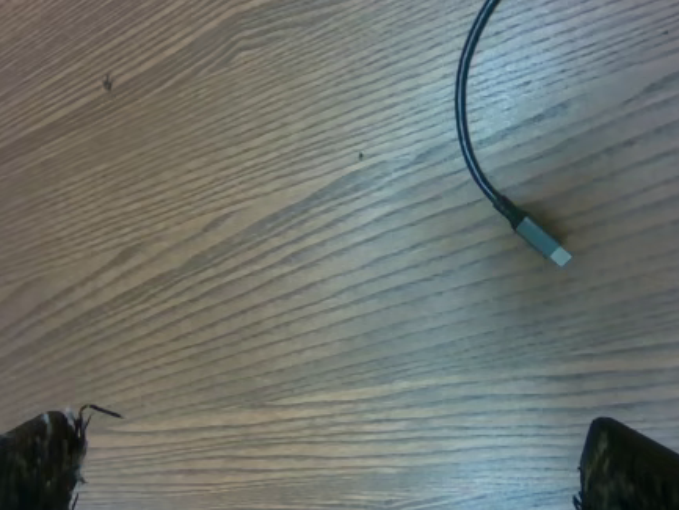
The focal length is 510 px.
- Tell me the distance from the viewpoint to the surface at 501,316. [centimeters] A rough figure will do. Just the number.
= 26
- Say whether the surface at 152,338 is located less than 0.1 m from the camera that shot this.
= No
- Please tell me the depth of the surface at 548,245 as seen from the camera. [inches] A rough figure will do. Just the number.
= 9
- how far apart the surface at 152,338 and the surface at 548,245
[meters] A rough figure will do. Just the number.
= 0.25
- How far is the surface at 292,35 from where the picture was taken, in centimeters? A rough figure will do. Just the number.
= 27
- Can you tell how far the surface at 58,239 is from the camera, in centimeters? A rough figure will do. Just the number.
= 35
